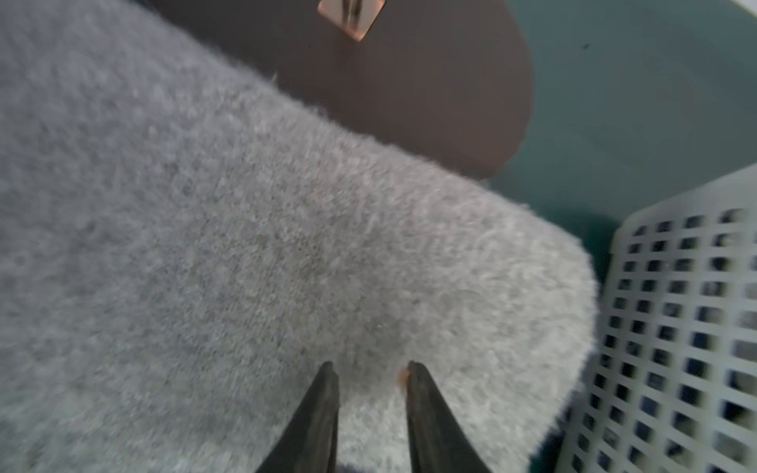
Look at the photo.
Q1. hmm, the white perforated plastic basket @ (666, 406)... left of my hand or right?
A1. Right

